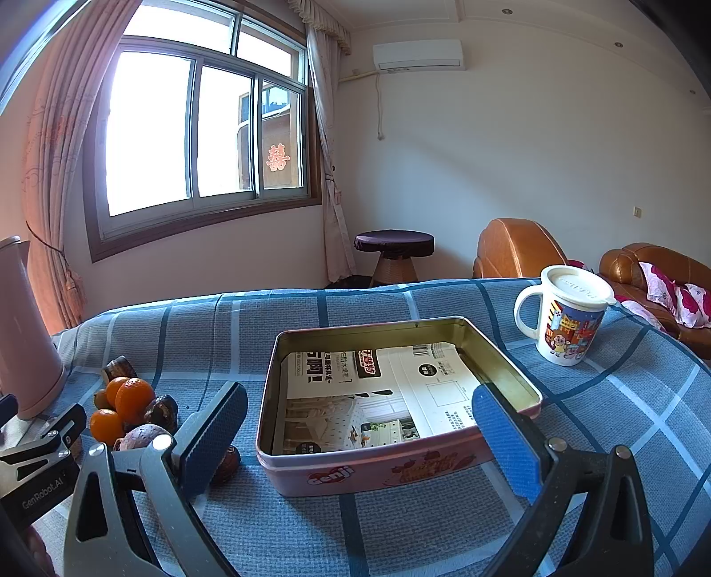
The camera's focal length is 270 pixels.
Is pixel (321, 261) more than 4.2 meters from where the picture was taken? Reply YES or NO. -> NO.
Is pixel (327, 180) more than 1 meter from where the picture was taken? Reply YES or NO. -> YES.
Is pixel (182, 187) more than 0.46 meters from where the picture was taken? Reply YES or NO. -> YES.
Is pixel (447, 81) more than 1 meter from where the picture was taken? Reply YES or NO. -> YES.
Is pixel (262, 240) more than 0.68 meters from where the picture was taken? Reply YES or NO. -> YES.
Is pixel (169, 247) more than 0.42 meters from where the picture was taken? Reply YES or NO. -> YES.
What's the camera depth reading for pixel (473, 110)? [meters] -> 1.73 meters.
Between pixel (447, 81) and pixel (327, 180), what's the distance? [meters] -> 1.45 meters.
